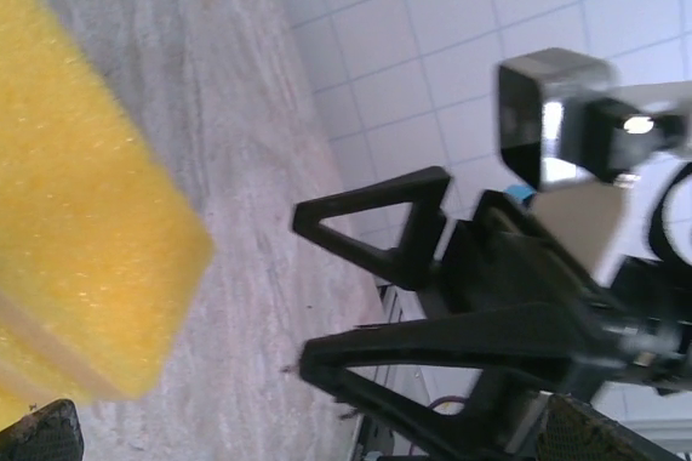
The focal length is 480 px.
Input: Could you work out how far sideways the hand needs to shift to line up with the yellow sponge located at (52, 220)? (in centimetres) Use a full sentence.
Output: Compared with the fingertips, the yellow sponge located at (52, 220) sits off to the side by 6.9 cm left.
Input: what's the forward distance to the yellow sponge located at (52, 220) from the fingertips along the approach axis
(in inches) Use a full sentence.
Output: The remaining forward travel before the fingers are even with the yellow sponge located at (52, 220) is 1.9 in.
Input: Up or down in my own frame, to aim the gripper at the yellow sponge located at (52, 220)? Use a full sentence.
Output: In the gripper's own frame, pointing straight at the yellow sponge located at (52, 220) requires the gripper to move up.
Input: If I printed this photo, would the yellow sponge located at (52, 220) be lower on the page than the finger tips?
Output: No.
